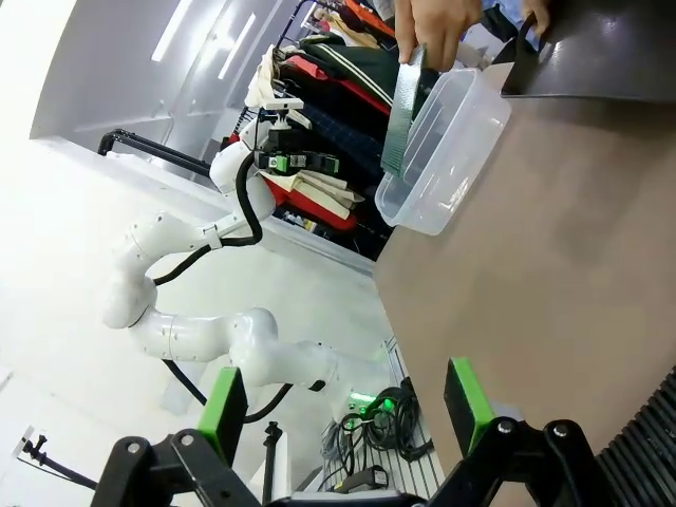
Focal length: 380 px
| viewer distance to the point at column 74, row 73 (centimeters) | 166.7 |
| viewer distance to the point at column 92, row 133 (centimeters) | 226.9 |
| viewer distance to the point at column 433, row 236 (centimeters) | 73.8 |
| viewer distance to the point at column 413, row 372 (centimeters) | 59.7 |
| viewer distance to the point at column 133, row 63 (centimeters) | 235.2 |
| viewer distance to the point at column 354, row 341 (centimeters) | 210.3 |
